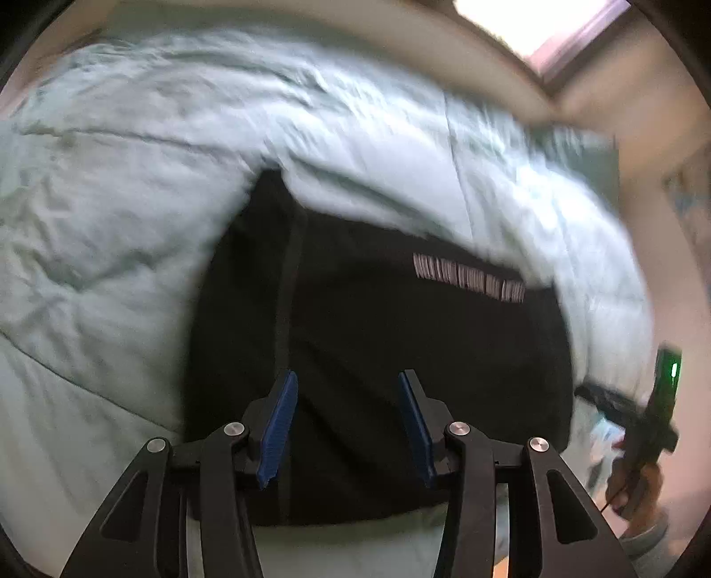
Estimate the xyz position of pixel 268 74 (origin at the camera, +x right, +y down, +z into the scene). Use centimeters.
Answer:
(-14.8, -40.9, 34.5)

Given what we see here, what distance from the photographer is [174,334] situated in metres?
0.188

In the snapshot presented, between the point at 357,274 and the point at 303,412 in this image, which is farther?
the point at 357,274

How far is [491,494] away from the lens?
0.159 feet

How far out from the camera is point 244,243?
0.772 ft

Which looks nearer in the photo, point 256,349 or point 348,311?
point 256,349

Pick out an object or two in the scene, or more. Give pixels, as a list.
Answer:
- bed [111, 222]

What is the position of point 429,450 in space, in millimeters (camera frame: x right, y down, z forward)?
(23, 43, 70)

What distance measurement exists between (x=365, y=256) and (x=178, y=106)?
0.384 metres

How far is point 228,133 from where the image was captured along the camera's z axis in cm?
30.2

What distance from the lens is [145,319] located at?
0.181m

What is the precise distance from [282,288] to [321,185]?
18.5cm

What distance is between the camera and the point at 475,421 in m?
0.241

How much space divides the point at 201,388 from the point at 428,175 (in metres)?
0.454

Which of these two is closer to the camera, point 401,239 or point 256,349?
point 256,349

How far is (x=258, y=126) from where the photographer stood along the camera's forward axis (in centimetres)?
32.3

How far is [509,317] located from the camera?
28.4 cm

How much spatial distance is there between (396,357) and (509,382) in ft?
0.486
